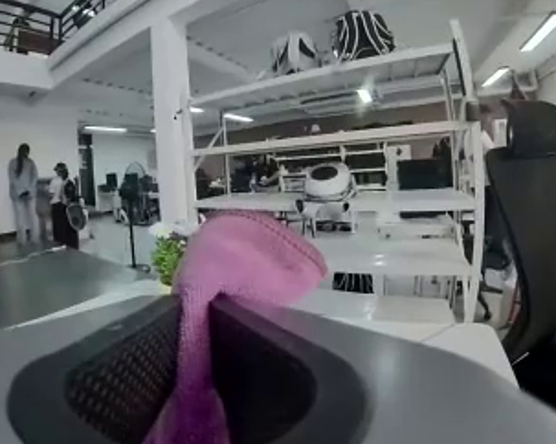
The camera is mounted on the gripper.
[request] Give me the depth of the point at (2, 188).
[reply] I'd estimate 307.7 cm.
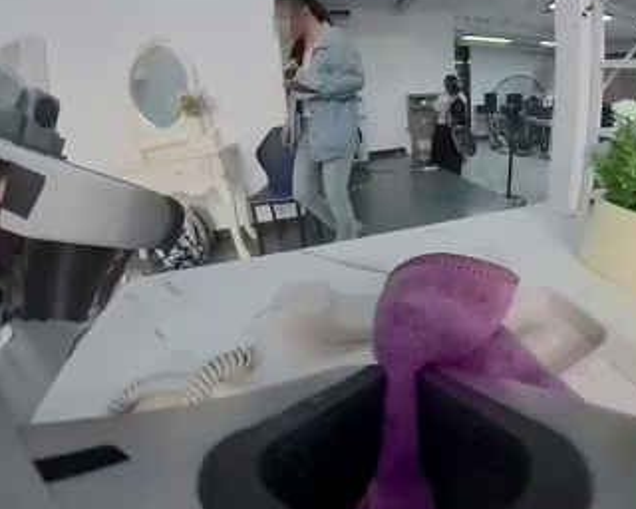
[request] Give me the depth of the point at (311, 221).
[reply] I'd estimate 246.8 cm.
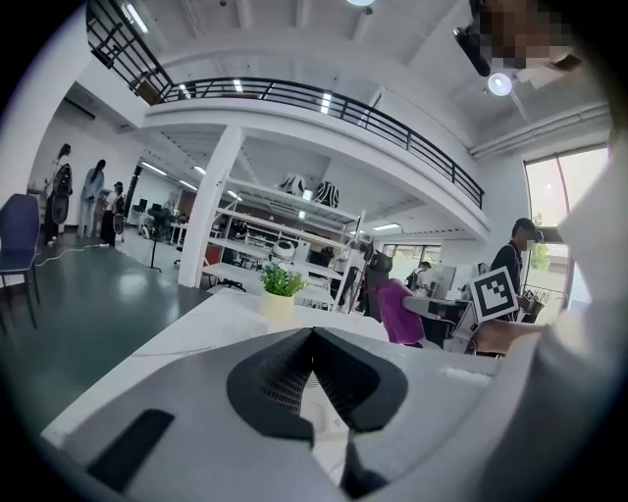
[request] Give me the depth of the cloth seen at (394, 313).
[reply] I'd estimate 25.2 cm.
